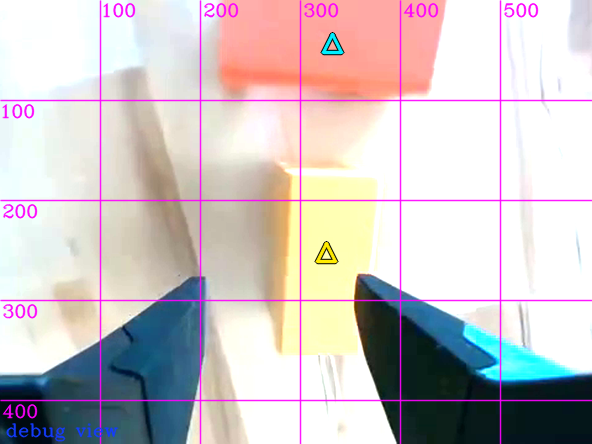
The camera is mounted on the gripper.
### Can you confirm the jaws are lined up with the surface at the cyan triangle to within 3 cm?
no

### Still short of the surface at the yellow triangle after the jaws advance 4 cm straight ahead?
no

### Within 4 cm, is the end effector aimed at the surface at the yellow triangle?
yes

